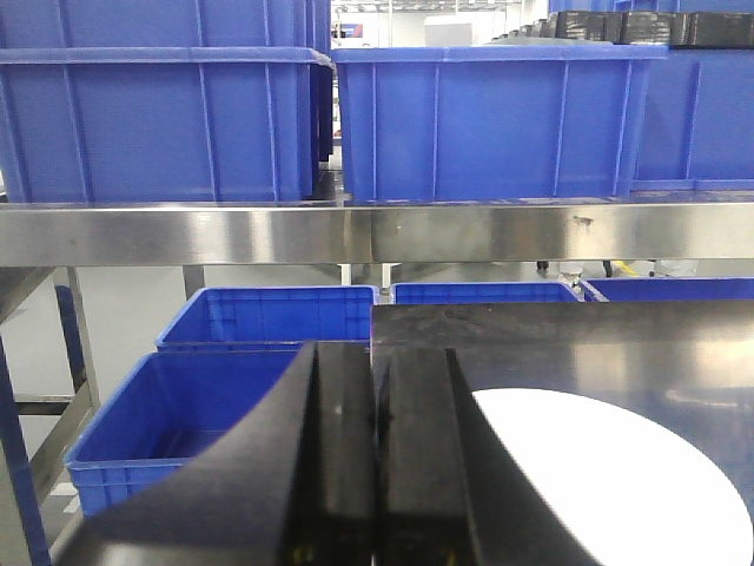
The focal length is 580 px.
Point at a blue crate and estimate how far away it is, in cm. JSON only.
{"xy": [490, 123], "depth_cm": 64.4}
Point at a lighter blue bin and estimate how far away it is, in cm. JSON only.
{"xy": [244, 318], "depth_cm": 147.9}
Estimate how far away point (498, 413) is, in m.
0.40
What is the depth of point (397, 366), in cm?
10.3
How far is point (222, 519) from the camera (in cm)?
6.0
